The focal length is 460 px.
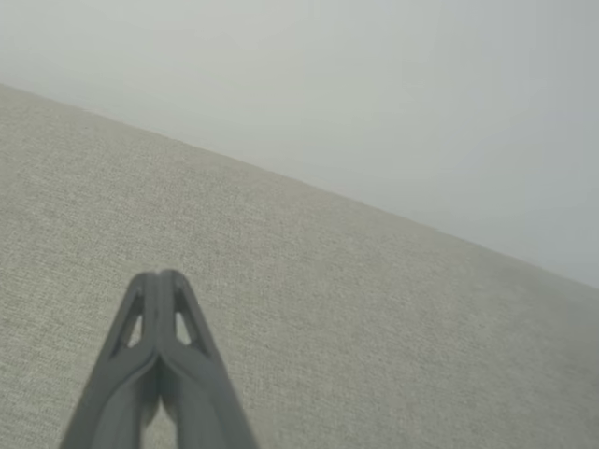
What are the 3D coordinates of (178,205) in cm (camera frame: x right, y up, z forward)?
(-9.1, 1.5, 34.1)

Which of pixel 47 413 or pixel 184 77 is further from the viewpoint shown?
pixel 184 77

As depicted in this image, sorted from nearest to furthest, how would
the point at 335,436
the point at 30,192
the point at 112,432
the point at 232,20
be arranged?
the point at 112,432 → the point at 335,436 → the point at 30,192 → the point at 232,20

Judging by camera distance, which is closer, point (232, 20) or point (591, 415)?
point (591, 415)

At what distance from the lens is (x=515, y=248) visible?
0.775m

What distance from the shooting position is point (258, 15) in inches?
23.11

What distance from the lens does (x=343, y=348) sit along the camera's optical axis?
0.933 feet

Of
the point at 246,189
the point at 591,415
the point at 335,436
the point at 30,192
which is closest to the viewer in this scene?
the point at 335,436

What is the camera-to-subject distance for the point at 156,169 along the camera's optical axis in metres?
0.382

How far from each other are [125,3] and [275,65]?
20.9 cm

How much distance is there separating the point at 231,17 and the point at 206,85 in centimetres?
8.9

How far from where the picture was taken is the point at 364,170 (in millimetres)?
698

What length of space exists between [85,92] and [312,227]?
1.378 ft

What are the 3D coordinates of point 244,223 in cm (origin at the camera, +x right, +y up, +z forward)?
(-4.3, 0.1, 36.0)

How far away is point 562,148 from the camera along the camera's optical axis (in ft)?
2.306

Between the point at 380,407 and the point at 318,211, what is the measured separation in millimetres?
213

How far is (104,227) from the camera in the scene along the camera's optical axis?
0.279m

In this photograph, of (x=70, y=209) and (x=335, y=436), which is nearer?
(x=335, y=436)

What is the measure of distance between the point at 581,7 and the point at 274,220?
1.566 feet

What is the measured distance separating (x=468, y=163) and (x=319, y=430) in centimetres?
55.2

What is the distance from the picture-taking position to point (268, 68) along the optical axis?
2.030 feet

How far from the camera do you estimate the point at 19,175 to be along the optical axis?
11.31 inches

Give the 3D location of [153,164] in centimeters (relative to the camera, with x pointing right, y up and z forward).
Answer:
(-12.6, 5.3, 38.7)
